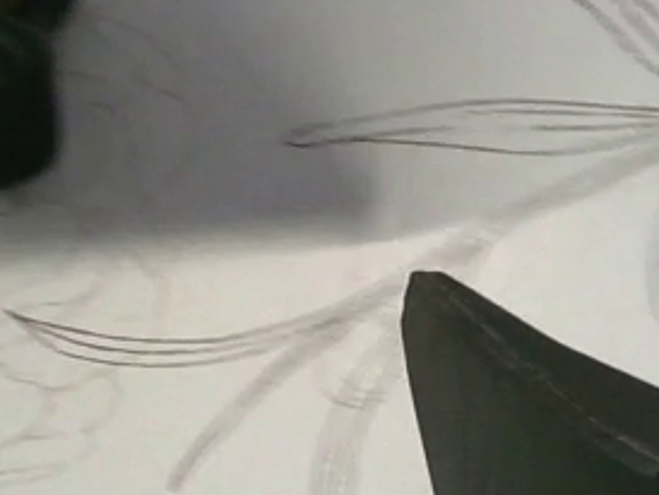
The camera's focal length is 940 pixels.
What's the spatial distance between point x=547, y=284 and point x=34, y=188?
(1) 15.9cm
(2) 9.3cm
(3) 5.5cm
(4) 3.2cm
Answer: (2)
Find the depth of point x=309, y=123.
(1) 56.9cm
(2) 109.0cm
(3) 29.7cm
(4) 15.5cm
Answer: (4)
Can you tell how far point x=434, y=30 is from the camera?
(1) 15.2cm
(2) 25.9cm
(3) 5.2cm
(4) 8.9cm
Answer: (1)
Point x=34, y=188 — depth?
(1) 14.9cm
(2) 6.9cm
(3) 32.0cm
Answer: (1)
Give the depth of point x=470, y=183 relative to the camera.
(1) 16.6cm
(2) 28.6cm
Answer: (1)
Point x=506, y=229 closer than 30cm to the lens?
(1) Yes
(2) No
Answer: (1)
